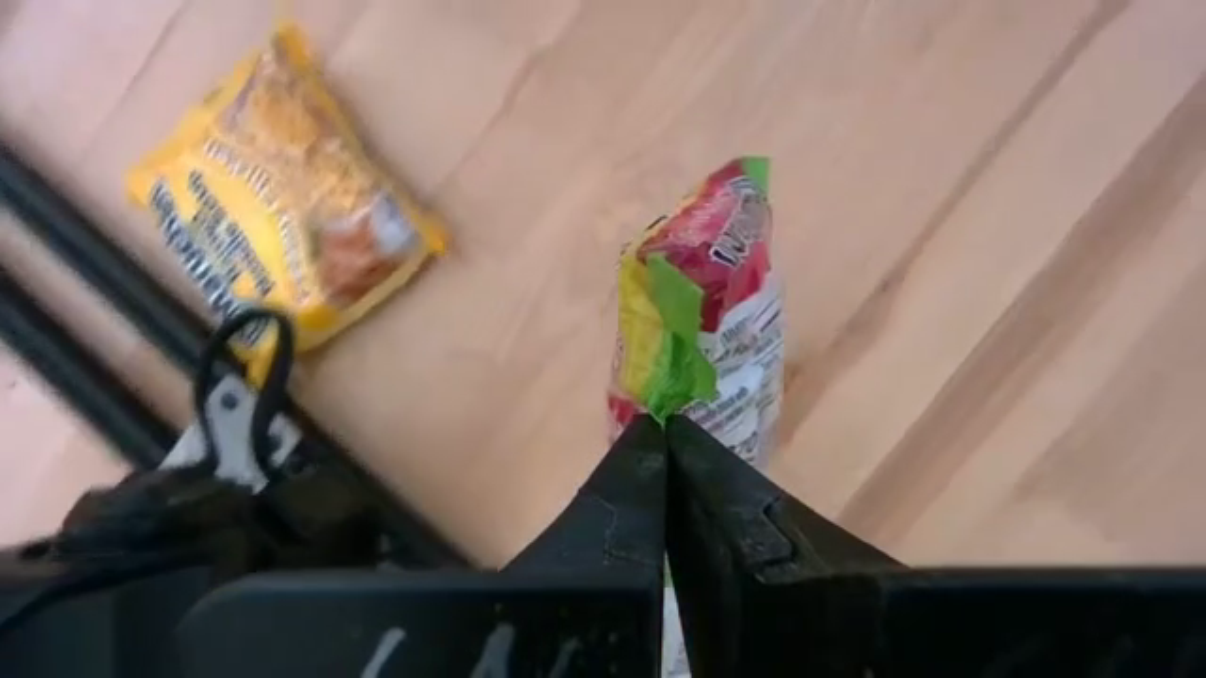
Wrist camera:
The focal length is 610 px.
### Give me the width of the yellow Maruchan packet, please. Use cm.
10.2 centimetres

### Can you tell how far the yellow Maruchan packet is from the camera in cm?
26.9 centimetres

